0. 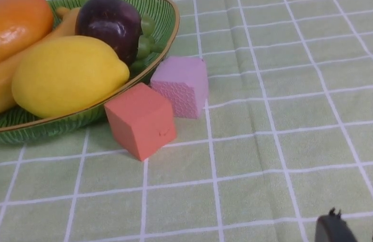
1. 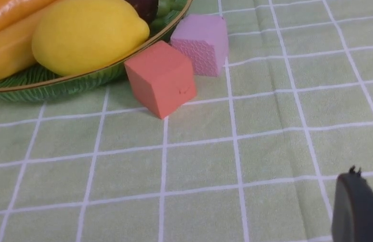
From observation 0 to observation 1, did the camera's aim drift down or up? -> Down
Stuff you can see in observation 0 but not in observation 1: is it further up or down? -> Up
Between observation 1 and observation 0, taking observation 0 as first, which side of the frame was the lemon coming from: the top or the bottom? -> The bottom
